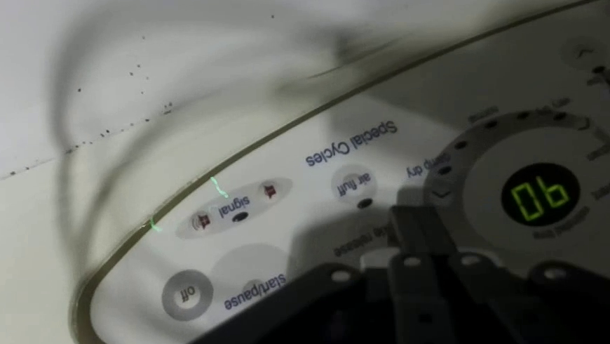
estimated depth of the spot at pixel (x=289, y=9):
0.22 metres
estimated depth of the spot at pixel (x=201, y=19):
0.21 metres
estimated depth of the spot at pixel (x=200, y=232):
0.21 metres
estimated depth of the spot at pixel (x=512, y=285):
0.12 metres
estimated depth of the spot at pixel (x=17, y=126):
0.21 metres
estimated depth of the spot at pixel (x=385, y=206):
0.21 metres
